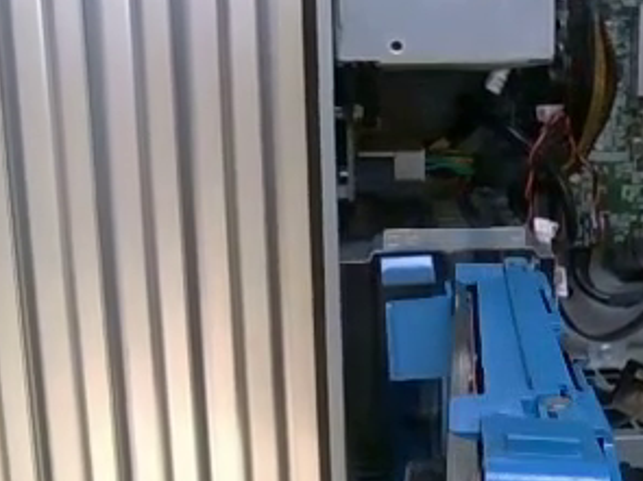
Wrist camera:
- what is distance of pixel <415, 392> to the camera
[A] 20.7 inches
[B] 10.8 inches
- B
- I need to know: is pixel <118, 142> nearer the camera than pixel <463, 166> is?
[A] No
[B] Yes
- A
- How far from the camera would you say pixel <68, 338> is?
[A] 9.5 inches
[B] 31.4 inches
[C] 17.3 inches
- C
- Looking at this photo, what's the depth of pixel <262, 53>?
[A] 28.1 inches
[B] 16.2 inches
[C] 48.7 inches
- B
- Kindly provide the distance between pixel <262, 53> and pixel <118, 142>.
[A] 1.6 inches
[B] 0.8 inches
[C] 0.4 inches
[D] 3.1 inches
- D
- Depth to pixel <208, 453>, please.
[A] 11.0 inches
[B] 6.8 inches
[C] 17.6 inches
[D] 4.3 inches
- C
